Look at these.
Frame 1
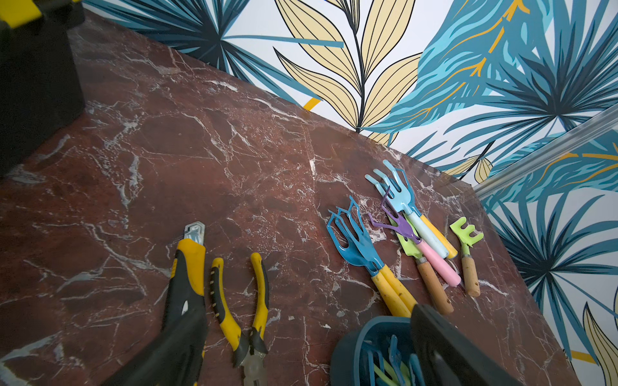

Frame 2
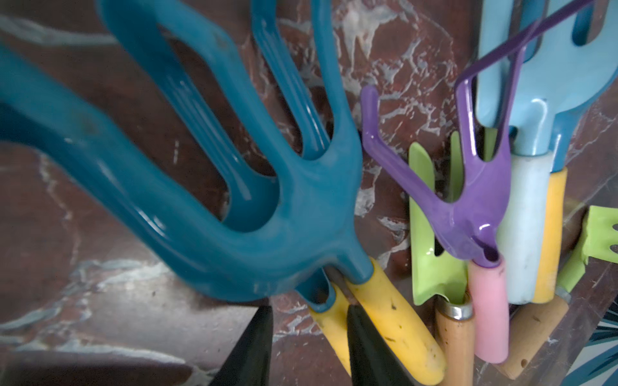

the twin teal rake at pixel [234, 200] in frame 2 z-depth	0.079 m
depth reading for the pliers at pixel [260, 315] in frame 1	0.229 m
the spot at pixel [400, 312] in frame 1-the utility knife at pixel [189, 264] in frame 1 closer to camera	the utility knife at pixel [189, 264] in frame 1
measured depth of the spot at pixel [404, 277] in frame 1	0.379 m
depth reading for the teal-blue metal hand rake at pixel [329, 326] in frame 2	0.100 m
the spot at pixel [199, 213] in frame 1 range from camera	0.266 m
